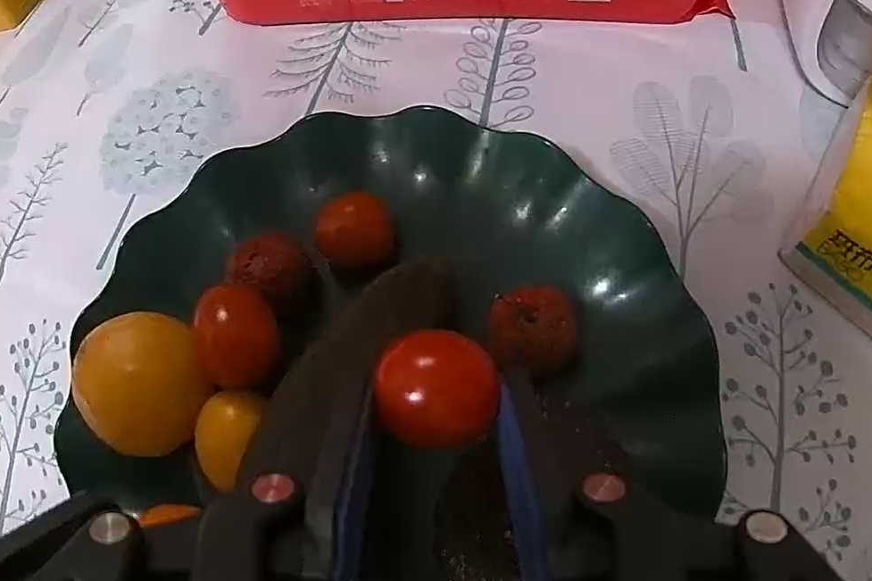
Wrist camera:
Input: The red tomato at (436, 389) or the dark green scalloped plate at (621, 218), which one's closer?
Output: Should be the red tomato.
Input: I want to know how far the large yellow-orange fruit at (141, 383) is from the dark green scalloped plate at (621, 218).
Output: It's about 6.7 inches.
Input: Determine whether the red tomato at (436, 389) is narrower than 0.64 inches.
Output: No.
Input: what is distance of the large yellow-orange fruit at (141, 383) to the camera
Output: Close to 6.0 inches.
